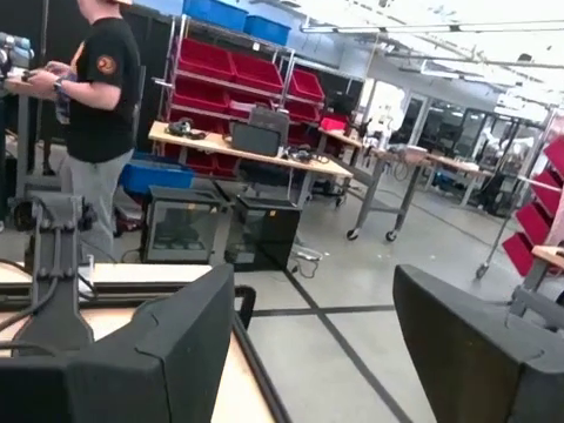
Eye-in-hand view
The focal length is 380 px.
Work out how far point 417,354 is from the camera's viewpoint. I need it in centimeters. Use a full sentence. Point 417,354 has a depth from the camera of 9.2 centimeters.
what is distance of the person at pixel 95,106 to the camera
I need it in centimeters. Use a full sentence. Along the camera's viewing axis, the person at pixel 95,106 is 158.1 centimeters out.
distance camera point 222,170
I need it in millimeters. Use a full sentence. Point 222,170 sits 3703 millimeters from the camera.
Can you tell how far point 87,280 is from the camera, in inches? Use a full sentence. Point 87,280 is at a depth of 31.7 inches.
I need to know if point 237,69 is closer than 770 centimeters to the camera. yes
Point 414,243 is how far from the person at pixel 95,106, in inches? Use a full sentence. The person at pixel 95,106 and point 414,243 sit about 151.4 inches from each other.
